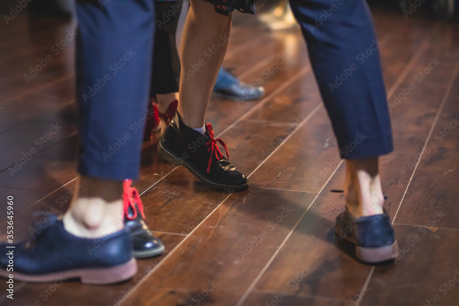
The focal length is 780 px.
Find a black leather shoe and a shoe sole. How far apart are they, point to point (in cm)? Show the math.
Black leather shoe: at (200, 156), depth ≈ 195.6 cm
Shoe sole: at (190, 167), depth ≈ 198.0 cm
Offset in the image plane ≈ 3.9 cm
Depth offset = 198.0 - 195.6 = 2.4 cm
Total distance = sqrt(offset in the image plane^2 + depth offset^2) = sqrt(3.9^2 + 2.4^2) = 4.6 cm
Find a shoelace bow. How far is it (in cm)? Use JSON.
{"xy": [214, 147], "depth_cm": 194.6}
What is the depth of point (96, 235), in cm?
153.2
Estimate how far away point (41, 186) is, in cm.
193.3
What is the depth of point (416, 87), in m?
2.776
